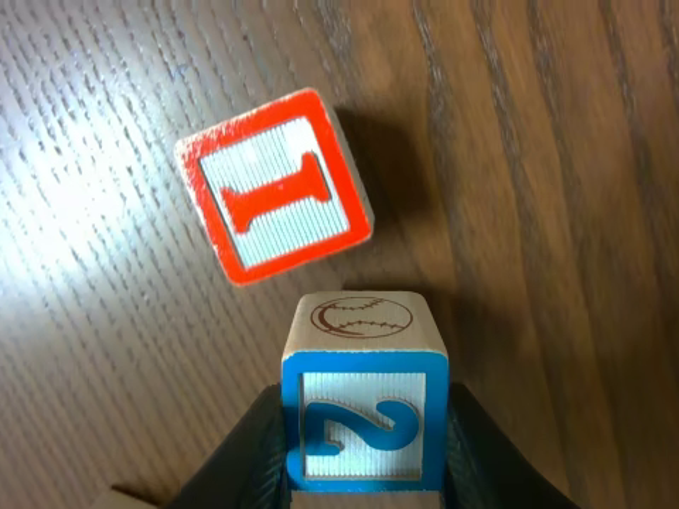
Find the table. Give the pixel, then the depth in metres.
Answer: (589,168), 0.109 m
